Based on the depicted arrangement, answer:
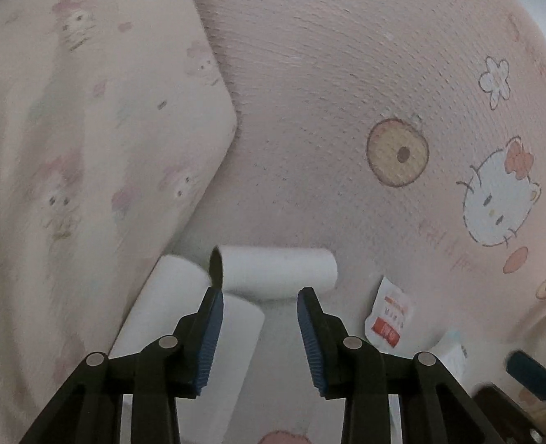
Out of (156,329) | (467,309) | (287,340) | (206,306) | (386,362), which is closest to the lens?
(386,362)

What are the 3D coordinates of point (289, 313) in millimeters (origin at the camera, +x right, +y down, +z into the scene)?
(15, 77, 205)

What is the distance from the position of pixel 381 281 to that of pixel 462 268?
148 mm

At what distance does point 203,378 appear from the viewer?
0.068 metres

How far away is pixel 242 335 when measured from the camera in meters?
0.169

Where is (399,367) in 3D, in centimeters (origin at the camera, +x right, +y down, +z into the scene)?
(4.1, 4.6, 6.4)

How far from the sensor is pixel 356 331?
0.733ft

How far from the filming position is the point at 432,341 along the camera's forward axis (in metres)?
0.255

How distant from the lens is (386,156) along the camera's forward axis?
239 mm

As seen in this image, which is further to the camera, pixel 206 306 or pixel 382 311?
pixel 382 311

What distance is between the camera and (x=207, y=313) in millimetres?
90

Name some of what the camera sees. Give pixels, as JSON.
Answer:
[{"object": "pink bedspread", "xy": [331, 79]}]

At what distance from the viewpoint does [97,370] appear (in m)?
0.053

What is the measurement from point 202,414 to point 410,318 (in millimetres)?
255

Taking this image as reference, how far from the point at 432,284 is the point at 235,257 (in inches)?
10.90

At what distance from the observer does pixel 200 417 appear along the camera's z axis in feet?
0.410

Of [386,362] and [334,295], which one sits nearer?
[386,362]

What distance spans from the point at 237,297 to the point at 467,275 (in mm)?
335
